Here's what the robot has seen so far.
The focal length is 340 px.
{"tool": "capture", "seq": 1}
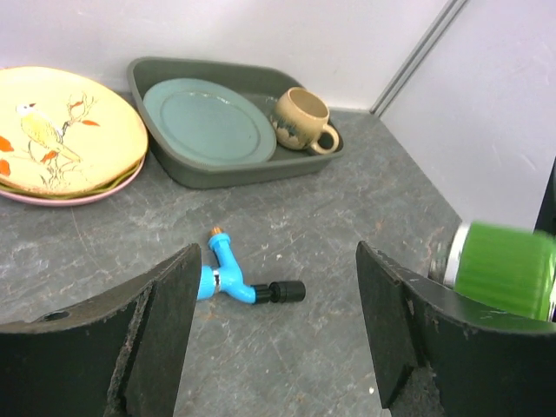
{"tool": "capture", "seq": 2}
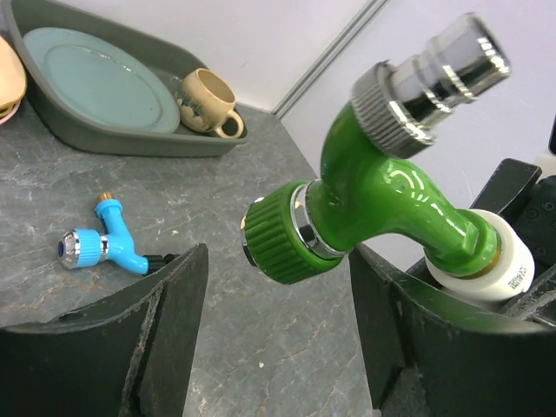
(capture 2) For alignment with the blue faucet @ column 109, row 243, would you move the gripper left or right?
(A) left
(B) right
A
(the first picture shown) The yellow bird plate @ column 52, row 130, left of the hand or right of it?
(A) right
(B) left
B
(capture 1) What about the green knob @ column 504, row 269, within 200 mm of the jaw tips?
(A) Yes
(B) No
A
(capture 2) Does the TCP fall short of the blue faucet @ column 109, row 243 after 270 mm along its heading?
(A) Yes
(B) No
B
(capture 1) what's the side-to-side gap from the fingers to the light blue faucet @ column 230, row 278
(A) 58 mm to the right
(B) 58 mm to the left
B
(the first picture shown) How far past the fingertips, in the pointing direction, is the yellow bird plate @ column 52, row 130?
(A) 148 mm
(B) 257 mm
B
